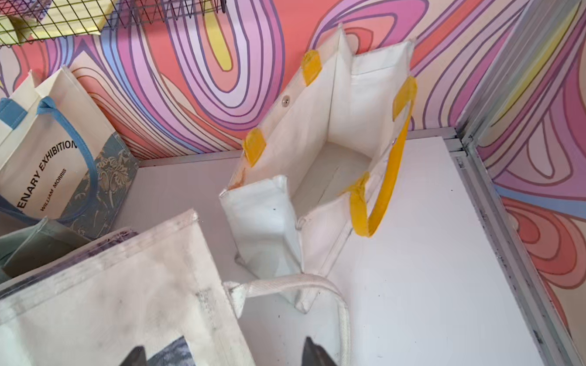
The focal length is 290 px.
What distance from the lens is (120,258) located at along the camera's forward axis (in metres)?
0.177

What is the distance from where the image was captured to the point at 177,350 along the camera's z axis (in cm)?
19.5

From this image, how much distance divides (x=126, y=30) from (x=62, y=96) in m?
0.152

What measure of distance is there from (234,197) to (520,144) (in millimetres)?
507

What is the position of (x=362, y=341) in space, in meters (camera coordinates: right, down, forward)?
(0.097, 0.219, 0.456)

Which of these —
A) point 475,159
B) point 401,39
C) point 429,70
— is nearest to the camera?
point 401,39

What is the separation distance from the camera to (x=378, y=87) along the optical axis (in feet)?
1.547

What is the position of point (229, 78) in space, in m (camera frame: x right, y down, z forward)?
(-0.122, -0.182, 0.542)

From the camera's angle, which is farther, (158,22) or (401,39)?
(401,39)

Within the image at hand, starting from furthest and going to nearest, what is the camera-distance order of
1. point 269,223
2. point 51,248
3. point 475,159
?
point 475,159, point 269,223, point 51,248

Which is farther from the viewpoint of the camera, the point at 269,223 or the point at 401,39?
the point at 401,39

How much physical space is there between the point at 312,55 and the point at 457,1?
0.229 metres

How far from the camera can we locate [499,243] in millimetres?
566

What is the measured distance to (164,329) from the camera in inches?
7.51

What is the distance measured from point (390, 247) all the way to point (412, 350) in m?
0.146

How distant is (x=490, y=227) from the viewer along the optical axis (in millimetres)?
580

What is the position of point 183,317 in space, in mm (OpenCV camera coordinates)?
(-81, 92, 199)

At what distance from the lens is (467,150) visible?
26.73 inches

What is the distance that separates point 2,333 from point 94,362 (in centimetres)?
5.4

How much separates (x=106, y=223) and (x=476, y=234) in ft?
2.190

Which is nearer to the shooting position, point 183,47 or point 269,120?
point 269,120

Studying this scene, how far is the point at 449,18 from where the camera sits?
0.520m

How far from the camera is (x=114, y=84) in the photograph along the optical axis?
509mm
